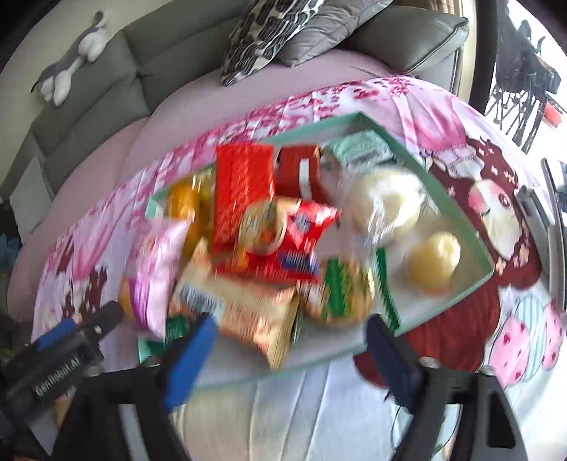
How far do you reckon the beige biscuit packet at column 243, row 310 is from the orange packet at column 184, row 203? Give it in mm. About 122 millimetres
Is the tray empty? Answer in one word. No
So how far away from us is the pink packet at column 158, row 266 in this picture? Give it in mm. About 153 millimetres
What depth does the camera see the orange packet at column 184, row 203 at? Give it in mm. About 202 millimetres
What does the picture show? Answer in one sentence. A robot gripper is above a tray of packaged snacks on a table with a pink cartoon cloth, with a sofa behind it.
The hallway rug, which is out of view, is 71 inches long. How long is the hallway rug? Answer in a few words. 71 inches
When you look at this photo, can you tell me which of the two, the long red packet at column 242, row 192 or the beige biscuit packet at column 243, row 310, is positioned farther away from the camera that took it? The long red packet
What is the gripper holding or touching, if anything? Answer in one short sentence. The gripper isn't holding anything.
